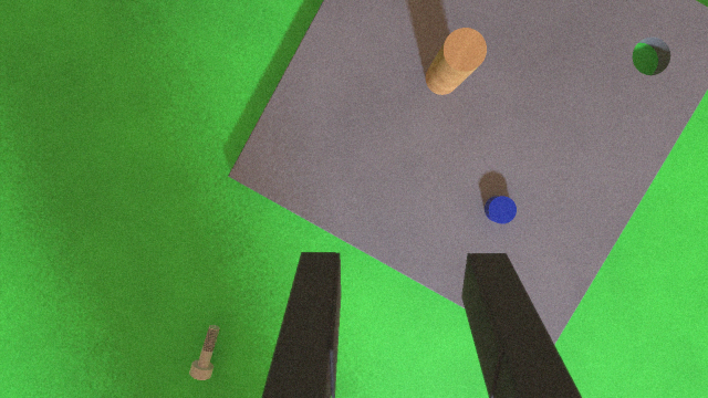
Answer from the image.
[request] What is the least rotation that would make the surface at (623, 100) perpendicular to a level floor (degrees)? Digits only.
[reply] 90
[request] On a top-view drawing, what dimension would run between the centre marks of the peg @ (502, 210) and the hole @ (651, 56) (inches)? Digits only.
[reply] 3
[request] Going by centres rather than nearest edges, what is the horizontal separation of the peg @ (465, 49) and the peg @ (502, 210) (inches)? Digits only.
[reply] 2
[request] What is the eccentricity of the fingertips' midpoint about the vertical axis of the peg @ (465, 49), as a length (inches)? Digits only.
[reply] 3
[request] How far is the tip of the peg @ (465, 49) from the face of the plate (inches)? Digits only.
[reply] 2
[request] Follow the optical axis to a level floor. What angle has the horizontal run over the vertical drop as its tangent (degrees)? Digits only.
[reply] 3
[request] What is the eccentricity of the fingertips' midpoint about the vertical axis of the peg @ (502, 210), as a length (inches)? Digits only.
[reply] 2
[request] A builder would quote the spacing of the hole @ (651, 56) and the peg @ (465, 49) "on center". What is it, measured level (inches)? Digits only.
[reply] 3
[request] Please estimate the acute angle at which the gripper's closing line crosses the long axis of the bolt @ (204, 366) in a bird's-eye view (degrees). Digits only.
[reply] 73
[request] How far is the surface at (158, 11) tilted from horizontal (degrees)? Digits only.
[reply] 0
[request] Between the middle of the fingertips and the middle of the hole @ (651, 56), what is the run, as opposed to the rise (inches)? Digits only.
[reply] 5
